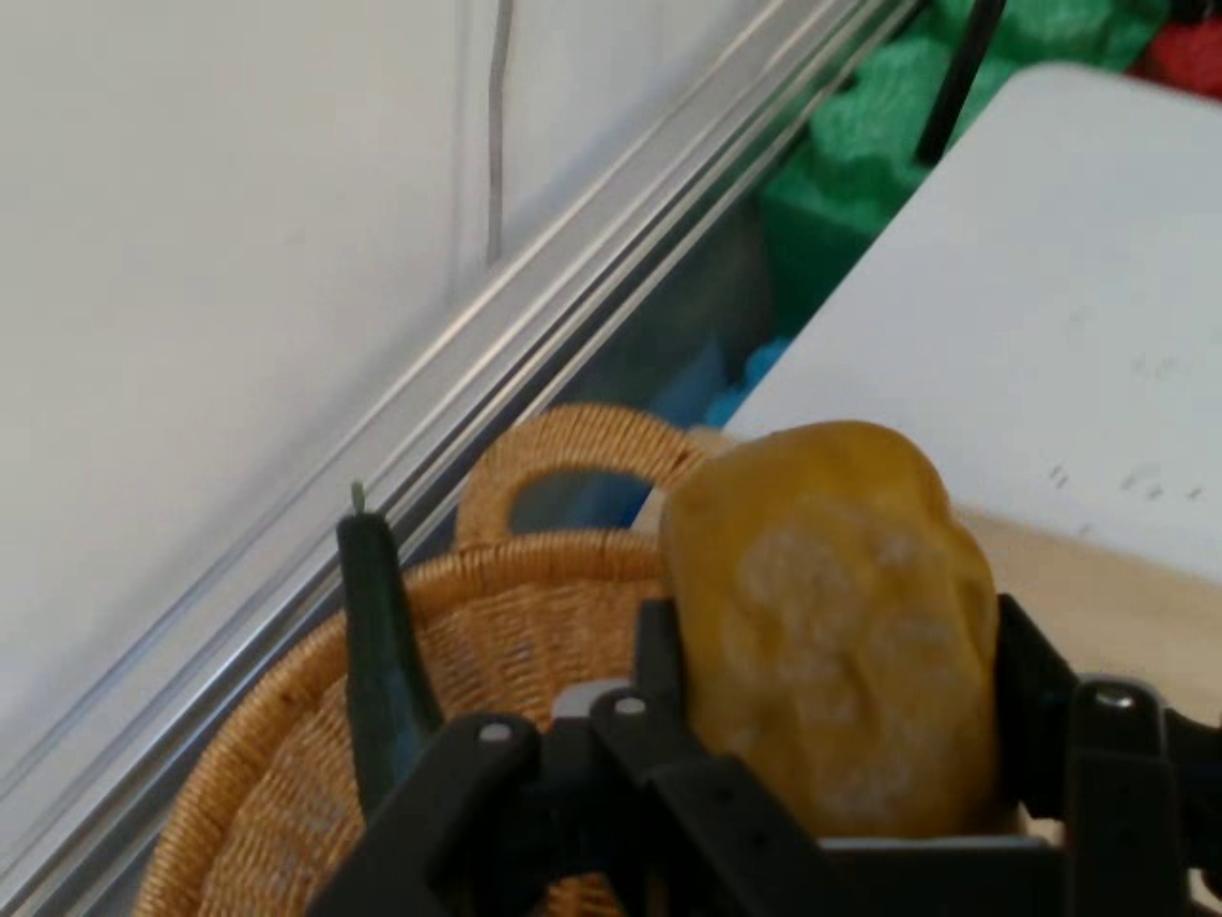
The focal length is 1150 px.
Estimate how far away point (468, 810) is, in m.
0.116
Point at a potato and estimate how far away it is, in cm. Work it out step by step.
Position in the image: (833, 629)
Endpoints: (683, 645), (997, 619)
Size in pixels = √((997 - 683)² + (645 - 619)²) = 315 px
True size ≈ 4.4 cm
Depth = focal length · true size / size in pixels = 1150 · 4.4 / 315 = 16.1 cm
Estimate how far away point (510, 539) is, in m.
0.410
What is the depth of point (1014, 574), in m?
0.452
